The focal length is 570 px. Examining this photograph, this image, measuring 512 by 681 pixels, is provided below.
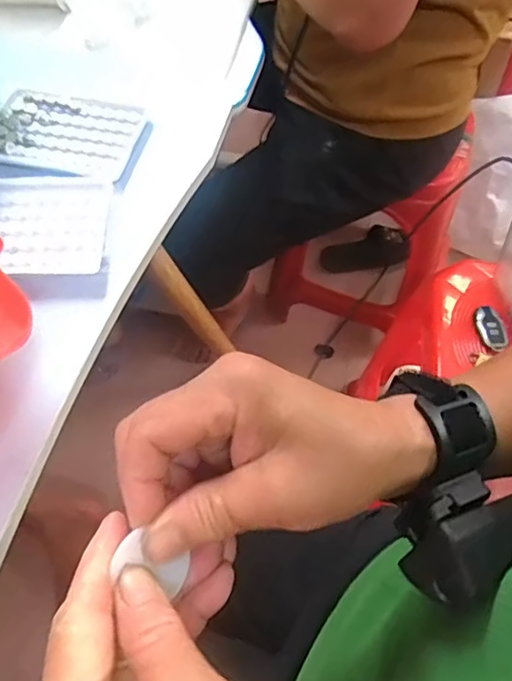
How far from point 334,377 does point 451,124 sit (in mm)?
580

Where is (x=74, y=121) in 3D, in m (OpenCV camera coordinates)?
(-0.158, -0.192, 0.498)

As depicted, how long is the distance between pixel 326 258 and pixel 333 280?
2.21 inches

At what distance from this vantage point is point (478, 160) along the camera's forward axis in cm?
113.0

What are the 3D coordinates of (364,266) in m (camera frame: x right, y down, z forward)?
(0.255, -0.173, 1.315)

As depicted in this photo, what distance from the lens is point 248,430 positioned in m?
0.213

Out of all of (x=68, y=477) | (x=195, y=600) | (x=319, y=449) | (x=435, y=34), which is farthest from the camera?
(x=68, y=477)

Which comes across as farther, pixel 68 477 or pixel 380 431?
pixel 68 477

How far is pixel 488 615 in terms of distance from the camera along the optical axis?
0.759 ft

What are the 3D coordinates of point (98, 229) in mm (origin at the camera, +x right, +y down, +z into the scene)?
(-119, -84, 433)

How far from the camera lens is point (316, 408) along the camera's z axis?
21.5cm

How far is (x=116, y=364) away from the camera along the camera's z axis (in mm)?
1105

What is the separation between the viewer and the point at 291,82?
785 mm

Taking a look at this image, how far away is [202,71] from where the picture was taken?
2.604ft

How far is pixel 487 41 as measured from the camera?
683 mm

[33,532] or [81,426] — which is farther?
[81,426]

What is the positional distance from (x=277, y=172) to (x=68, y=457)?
664mm

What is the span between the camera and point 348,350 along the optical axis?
1170 millimetres

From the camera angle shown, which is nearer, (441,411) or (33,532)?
(441,411)

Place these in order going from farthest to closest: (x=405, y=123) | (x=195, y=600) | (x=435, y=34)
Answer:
(x=405, y=123)
(x=435, y=34)
(x=195, y=600)

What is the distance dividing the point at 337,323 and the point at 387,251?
10.40 inches

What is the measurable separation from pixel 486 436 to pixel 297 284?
899 mm

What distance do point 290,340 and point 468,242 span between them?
0.500 m
